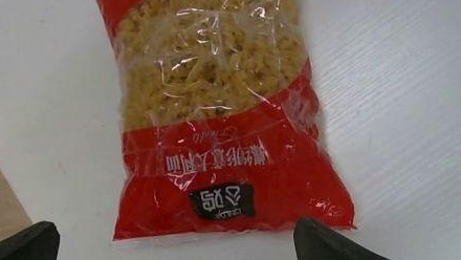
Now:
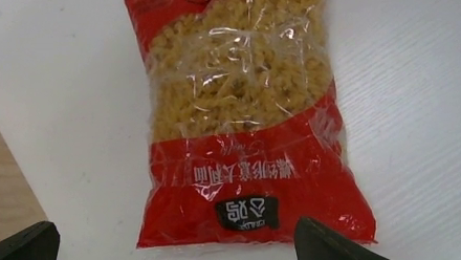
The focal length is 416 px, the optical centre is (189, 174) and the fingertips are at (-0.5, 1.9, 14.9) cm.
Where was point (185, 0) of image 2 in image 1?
out of view
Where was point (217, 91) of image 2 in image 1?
[187, 76]
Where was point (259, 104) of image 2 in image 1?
[231, 88]
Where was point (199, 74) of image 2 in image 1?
[167, 58]
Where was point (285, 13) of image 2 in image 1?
out of view
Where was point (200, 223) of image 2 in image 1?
[176, 213]
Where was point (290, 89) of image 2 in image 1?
[262, 71]
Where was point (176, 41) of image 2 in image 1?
[143, 24]
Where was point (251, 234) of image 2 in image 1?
[228, 223]
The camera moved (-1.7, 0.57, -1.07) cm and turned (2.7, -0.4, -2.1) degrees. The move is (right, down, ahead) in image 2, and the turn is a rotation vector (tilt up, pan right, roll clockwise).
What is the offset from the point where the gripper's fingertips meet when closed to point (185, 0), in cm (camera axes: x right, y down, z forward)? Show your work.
Same point in image 1: out of view, so can't triangulate
Depth ≈ 30.3 cm
Right of the camera = (x - centre x) × depth / focal length = (185 - 189) × 30.3 / 416 = -0.3 cm
Down from the camera = (y - centre y) × depth / focal length = (0 - 174) × 30.3 / 416 = -12.7 cm
From the fingertips = (right, down, depth) - fingertips = (-0.3, -12.7, 30.3) - (-0.5, 1.9, 14.9) = (0.2, -14.6, 15.4) cm
Between the fingers? no
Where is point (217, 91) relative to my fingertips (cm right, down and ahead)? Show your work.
Same point in image 1: (187, 76)
Lens distortion: small
Corrected for the turn = (187, 76) rotated by (-2.7, 0.4, 2.1) degrees = (193, 97)
Shift in x = 193 - 217 = -24 px
Pixels from centre = 193 - 189 = 4 px
Depth = (focal length × move right - pixels from centre × move ahead) / shift = (416 × (-1.7) - 4 × (-1.07)) / (-24) = (-707.2 - (-4.28)) / (-24) = -702.92 / (-24) = 29.3 cm
Right of the camera = (x - centre x) × depth / focal length = (217 - 189) × 29.3 / 416 = 2.0 cm
Down from the camera = (y - centre y) × depth / focal length = (91 - 174) × 29.3 / 416 = -5.8 cm
From the fingertips = (right, down, depth) - fingertips = (2.0, -5.8, 29.3) - (-0.5, 1.9, 14.9) = (2.5, -7.7, 14.4) cm
Between the fingers? no
